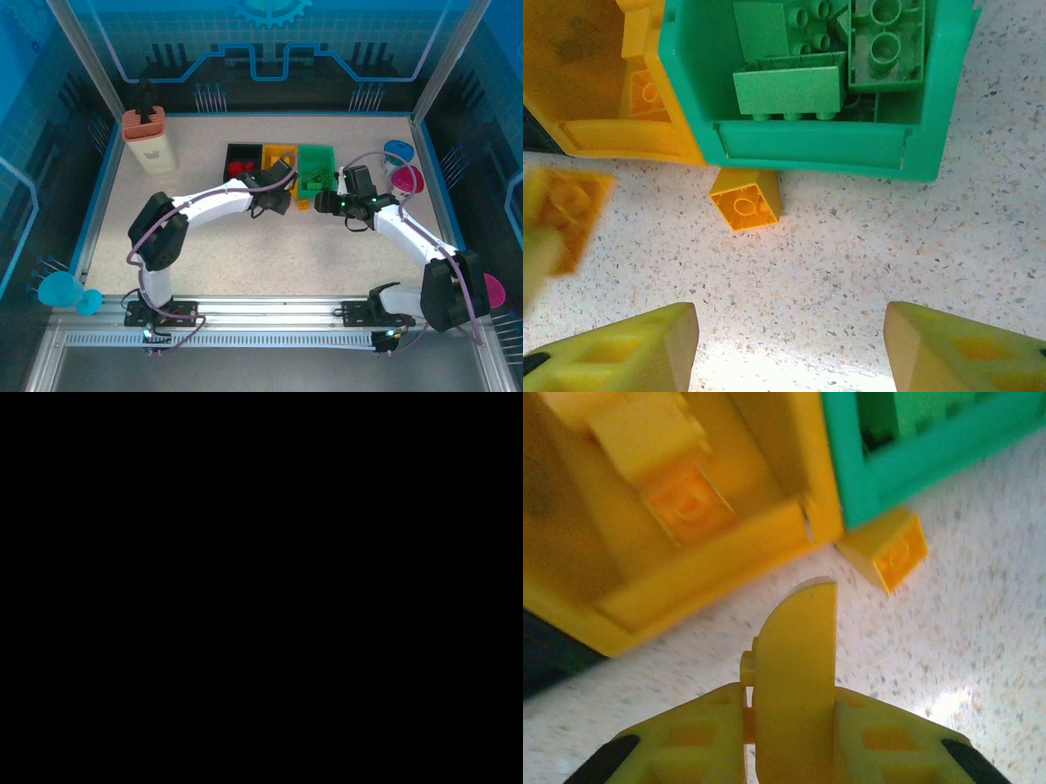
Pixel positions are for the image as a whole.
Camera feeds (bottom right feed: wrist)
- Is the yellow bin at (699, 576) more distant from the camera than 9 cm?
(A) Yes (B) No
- A
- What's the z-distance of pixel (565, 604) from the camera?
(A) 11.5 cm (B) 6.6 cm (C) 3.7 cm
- A
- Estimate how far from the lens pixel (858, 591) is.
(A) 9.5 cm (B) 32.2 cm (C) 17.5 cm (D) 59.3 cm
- C
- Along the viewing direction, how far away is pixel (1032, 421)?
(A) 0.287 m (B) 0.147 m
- B
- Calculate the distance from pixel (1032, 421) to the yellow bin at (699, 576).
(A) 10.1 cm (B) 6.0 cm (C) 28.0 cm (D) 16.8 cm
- D
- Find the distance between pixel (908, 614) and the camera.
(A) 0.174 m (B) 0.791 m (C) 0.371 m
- A
